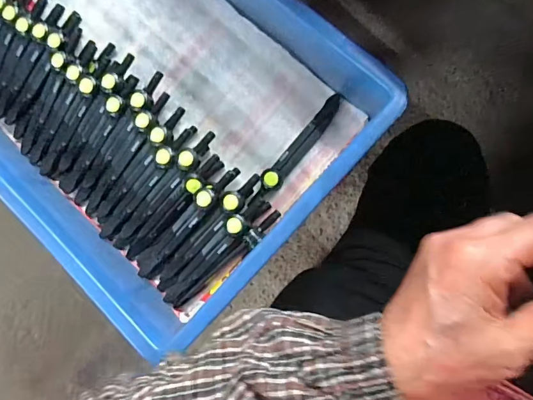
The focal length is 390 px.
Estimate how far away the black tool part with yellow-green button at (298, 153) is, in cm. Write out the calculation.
Endpoints: (340, 94), (250, 205)
True size ≈ 13.3 cm
Size in pixels = √((340 - 250)² + (205 - 94)²) = 143 px
Depth = focal length · true size / size in pixels = 390 · 13.3 / 143 = 36.3 cm
